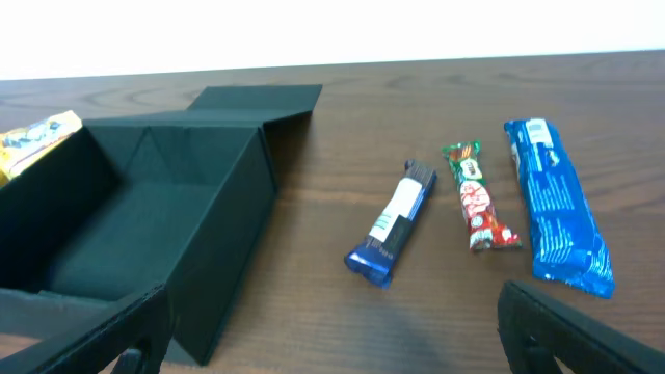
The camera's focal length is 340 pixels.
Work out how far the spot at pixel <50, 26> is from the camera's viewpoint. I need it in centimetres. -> Somewhere near 62.4 centimetres.
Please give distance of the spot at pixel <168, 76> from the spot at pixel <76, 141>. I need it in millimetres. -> roughly 338 millimetres
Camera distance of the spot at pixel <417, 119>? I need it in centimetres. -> Its depth is about 43.1 centimetres.
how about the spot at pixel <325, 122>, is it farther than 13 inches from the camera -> yes
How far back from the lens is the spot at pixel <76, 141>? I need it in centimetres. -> Approximately 33.2 centimetres.
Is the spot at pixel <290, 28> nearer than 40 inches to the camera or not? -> yes
